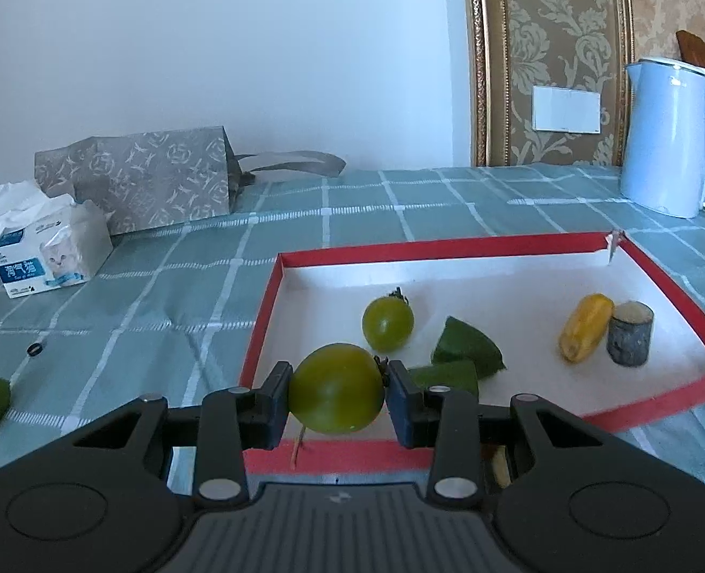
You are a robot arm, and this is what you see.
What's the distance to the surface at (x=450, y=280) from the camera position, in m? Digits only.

0.335

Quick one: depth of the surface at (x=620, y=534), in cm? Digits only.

4.3

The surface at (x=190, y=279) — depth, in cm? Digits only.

36.9

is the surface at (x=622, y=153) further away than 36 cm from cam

Yep.

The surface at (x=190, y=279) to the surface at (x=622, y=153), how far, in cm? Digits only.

88.8

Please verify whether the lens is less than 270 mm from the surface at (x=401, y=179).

Nope.

